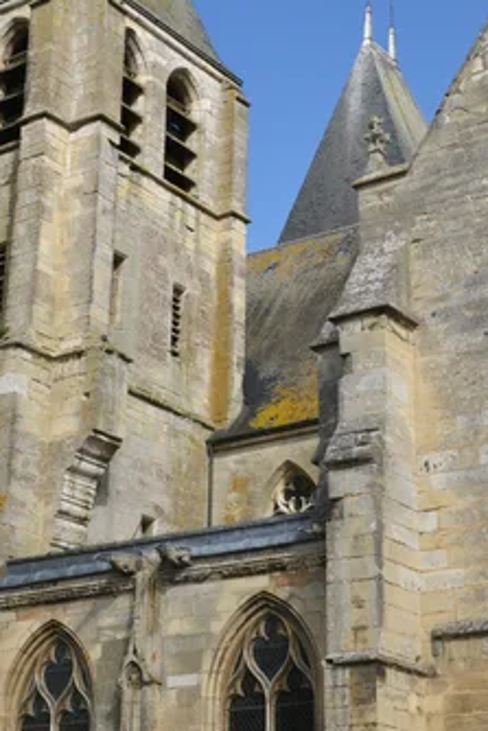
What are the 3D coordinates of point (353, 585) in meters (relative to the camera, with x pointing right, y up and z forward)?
(0.99, -1.99, 13.38)

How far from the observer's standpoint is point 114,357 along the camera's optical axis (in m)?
21.2

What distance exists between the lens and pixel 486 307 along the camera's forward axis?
47.4 feet

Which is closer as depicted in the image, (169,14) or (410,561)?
(410,561)

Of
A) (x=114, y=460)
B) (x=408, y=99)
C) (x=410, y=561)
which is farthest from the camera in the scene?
(x=408, y=99)

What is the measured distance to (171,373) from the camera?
23887mm

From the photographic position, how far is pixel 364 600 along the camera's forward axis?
13.2 meters

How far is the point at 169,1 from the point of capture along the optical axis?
26.8 m

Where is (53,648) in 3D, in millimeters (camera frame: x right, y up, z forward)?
(-2185, -3239, 16913)

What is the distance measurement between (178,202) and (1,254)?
143 inches

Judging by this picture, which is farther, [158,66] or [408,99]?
[408,99]

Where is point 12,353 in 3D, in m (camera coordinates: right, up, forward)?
(-3.34, 0.18, 20.92)

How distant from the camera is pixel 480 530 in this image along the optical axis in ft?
45.0

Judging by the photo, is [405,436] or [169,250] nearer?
[405,436]

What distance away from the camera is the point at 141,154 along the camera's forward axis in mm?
24382

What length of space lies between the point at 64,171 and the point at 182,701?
1017 centimetres

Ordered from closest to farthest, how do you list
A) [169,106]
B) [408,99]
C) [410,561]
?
[410,561], [169,106], [408,99]

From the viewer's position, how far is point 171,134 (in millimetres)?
25938

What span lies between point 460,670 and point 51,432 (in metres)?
9.07

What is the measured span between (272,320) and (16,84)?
634 cm

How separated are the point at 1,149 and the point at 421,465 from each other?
11.5 metres

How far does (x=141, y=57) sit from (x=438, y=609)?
14227 mm

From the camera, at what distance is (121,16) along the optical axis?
79.4 ft
